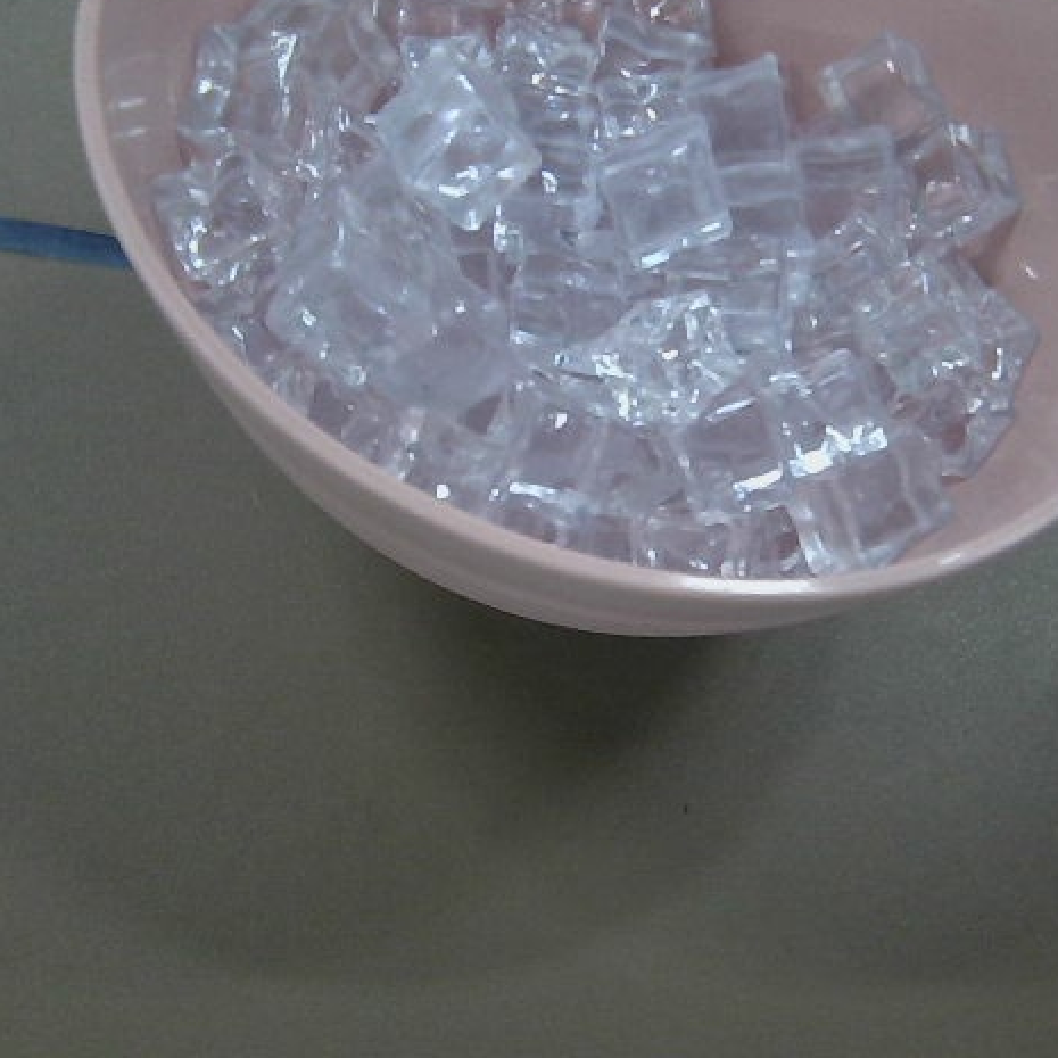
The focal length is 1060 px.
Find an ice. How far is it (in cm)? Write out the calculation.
Location: (660, 187)
Endpoints: (645, 136), (689, 246)
Size in pixels = sqrt((689 - 645)^2 + (246 - 136)^2) = 118 px
Real size ≈ 2.6 cm
Distance = focal length * real size / size in pixels = 1060 * 2.6 / 118 = 23.4 cm
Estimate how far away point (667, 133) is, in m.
0.224
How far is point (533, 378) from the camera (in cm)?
20.0
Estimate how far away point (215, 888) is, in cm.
20.8
